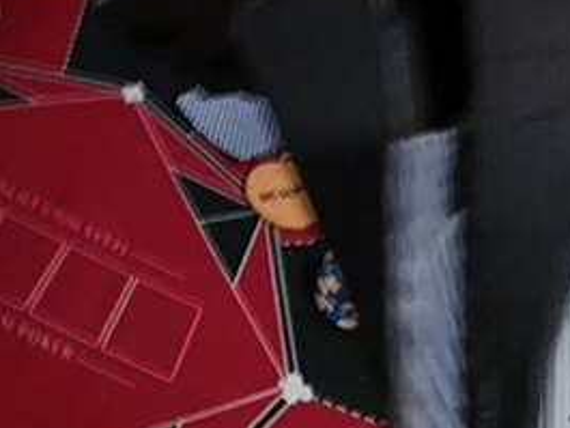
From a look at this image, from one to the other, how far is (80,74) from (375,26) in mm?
381

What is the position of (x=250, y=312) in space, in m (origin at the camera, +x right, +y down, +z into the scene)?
(-0.017, 0.049, 0.366)

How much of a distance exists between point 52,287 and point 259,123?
0.591ft

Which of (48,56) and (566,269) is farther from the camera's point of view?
(48,56)

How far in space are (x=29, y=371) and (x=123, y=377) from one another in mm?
42

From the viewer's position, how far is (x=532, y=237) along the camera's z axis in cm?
7.8

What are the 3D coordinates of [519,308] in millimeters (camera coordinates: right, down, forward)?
(26, 11, 79)

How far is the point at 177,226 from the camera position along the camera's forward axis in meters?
0.384

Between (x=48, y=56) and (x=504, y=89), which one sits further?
(x=48, y=56)

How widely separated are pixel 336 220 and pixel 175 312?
273 mm

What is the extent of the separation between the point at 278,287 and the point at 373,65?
1.007 ft

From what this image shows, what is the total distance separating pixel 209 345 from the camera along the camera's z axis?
13.54 inches

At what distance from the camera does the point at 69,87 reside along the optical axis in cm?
42.0

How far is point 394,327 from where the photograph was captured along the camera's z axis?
0.083m

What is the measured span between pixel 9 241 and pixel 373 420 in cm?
19.7

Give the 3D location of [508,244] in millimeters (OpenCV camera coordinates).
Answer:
(25, 3, 79)

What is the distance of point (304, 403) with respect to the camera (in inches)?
13.46

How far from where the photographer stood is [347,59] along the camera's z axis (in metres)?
0.083

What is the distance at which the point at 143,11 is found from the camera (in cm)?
9.9

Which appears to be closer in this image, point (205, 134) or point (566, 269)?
point (566, 269)

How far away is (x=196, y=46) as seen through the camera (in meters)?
0.107
